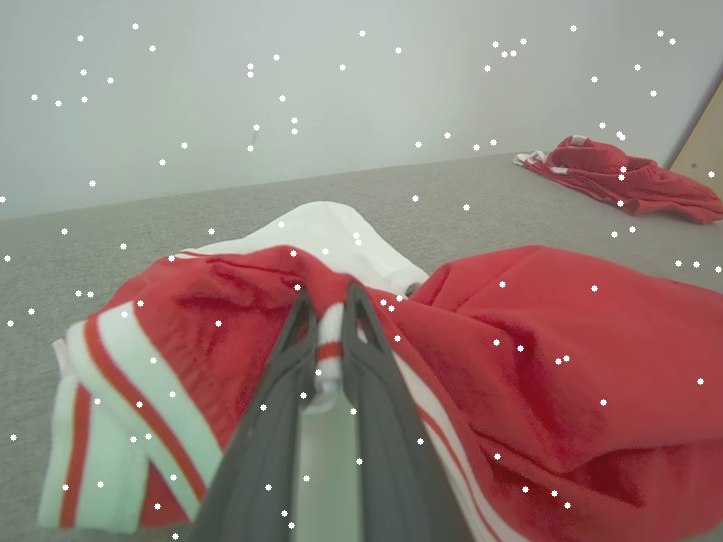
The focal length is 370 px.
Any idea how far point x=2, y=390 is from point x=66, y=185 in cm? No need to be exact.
36 centimetres

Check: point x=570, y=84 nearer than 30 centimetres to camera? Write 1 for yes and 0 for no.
0

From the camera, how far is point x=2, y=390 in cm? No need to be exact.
13 centimetres

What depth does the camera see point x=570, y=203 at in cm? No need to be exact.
40 centimetres

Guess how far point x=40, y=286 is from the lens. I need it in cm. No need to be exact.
18 centimetres

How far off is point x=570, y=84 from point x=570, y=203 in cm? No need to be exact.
50 centimetres

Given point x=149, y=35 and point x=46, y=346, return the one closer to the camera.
point x=46, y=346

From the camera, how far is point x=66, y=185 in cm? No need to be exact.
39 centimetres

